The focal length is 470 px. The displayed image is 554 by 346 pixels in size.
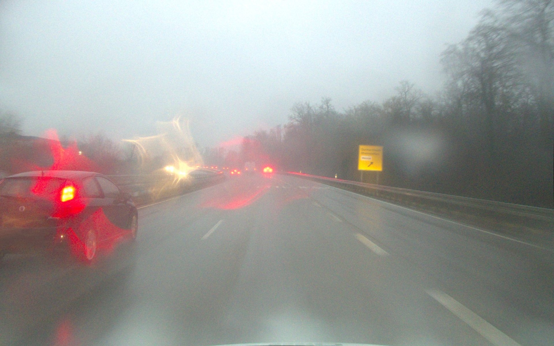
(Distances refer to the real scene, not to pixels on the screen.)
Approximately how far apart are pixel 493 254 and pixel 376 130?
35.0m

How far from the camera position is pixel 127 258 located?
817 cm

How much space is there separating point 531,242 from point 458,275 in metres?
5.11

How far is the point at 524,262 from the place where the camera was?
8.37 meters

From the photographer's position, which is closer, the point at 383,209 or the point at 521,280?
the point at 521,280

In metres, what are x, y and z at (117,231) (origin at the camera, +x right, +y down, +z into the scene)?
(-3.07, 1.08, 8.69)

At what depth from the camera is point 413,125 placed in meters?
42.8

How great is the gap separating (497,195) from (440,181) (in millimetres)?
7387

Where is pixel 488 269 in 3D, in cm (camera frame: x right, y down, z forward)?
(339, 155, 765)

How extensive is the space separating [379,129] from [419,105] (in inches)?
162

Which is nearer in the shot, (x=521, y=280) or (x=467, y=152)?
(x=521, y=280)

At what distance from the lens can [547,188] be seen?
18.4 m

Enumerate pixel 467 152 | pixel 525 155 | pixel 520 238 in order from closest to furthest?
pixel 520 238 < pixel 525 155 < pixel 467 152

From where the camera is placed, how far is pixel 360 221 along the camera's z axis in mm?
43605

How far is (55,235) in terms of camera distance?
597 centimetres

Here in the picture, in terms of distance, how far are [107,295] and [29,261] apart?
983 millimetres

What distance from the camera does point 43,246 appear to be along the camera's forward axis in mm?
5897

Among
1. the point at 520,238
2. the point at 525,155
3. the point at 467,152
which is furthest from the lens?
the point at 467,152

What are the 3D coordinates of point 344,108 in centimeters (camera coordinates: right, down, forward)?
(595, -551, 4376)

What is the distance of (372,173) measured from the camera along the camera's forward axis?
43661 mm

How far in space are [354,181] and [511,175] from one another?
23153 millimetres

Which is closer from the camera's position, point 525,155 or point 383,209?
point 525,155

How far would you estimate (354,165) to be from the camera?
43.8m
